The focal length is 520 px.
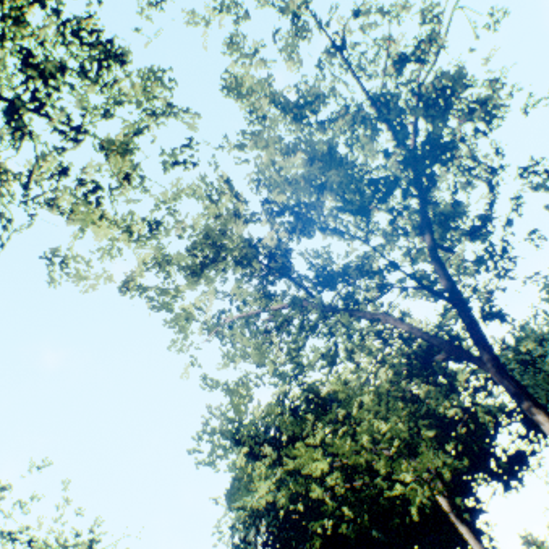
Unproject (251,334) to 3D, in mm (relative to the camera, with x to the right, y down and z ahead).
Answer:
(-1000, 2582, 22020)

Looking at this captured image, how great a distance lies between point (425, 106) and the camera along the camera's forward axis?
1933 cm

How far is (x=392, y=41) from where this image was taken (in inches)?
840

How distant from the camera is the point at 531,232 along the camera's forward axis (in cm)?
1976

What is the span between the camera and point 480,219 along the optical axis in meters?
24.4

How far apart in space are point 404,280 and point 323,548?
1064 inches

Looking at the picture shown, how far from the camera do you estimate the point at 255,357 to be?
67.2 feet

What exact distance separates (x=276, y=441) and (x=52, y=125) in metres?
39.1

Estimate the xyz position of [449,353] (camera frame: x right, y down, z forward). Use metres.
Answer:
(6.17, 2.84, 18.45)

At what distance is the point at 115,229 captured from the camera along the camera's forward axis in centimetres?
1786

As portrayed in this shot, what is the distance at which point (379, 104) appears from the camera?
63.3ft

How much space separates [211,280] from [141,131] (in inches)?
213

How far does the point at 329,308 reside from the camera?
20.8 meters

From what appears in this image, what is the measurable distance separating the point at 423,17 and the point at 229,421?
111 ft

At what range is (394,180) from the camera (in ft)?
68.1

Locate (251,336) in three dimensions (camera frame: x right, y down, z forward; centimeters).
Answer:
(-100, 265, 2203)
